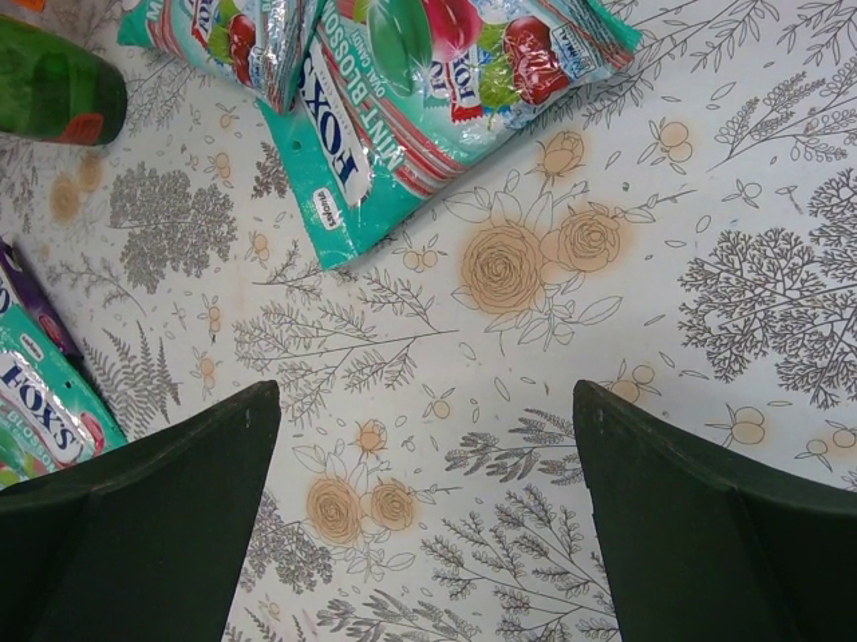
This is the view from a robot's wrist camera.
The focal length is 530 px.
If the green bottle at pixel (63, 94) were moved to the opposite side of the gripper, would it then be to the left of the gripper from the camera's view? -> No
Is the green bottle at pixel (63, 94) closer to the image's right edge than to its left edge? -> No
